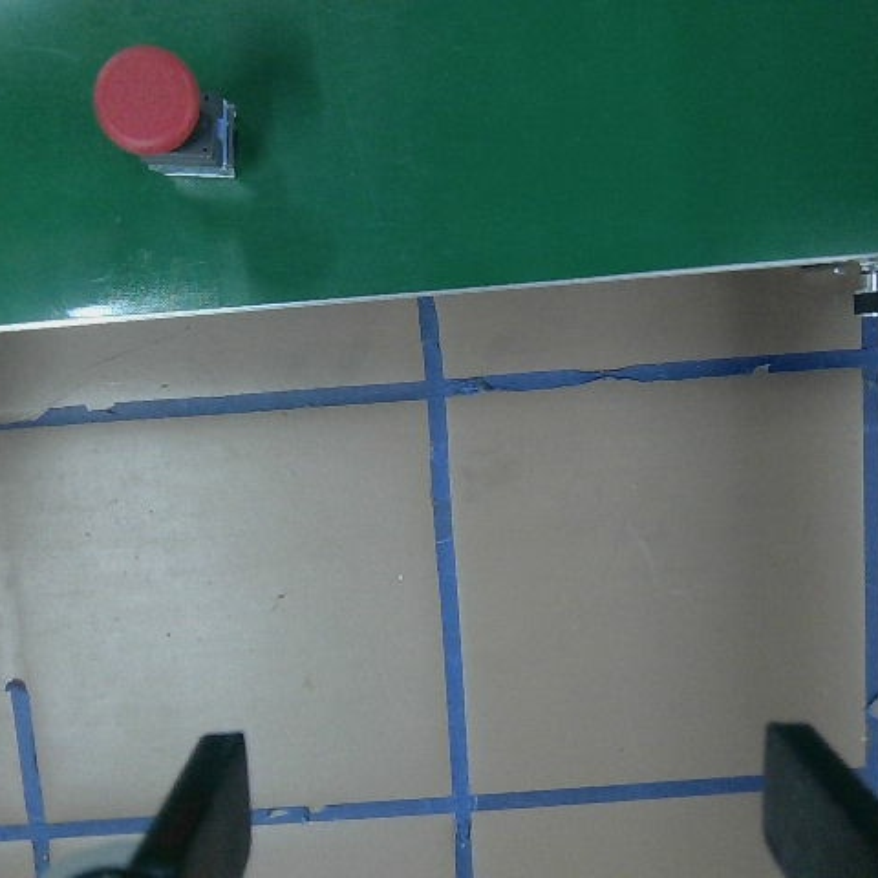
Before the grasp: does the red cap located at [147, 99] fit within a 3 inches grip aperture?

Yes

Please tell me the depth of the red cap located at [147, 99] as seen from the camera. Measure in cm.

31.1 centimeters or so.

